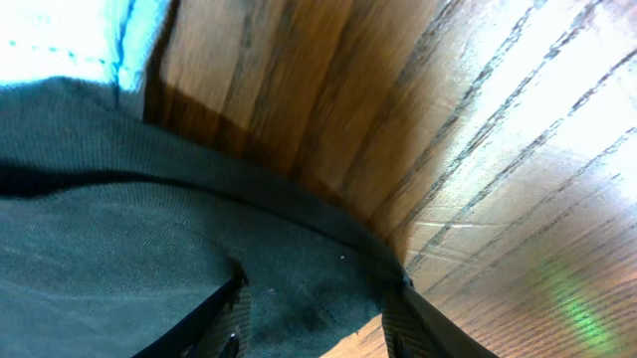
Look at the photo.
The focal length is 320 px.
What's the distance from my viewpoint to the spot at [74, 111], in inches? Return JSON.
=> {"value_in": 2.4}
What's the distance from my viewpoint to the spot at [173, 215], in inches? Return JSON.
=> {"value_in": 3.0}
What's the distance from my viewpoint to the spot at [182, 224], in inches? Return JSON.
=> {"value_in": 3.1}
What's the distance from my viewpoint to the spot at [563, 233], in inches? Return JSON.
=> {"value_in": 3.1}
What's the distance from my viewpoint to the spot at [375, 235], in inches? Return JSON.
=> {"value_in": 3.3}
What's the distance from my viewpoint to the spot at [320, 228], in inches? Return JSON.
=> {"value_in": 3.1}
